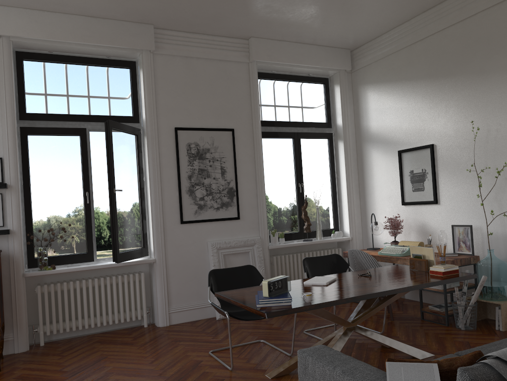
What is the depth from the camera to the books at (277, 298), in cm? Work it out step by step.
Edge pixels: (257, 296), (291, 296)
Actual span across the line of sight ~ 26.7 cm
Span in pixels = 291 - 257 = 34 px
Focal length ~ 440 px
Depth = focal length * actual span / span in pixels = 440 * 26.7 / 34 = 345.5 cm
